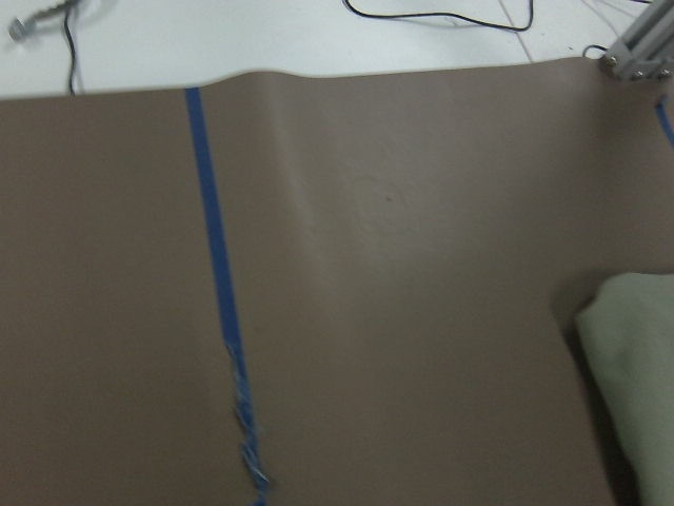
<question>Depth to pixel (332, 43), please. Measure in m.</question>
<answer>approx. 0.547 m</answer>
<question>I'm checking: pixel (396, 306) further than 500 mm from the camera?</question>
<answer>no</answer>
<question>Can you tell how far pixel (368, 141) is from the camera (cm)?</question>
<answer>approx. 36.4 cm</answer>
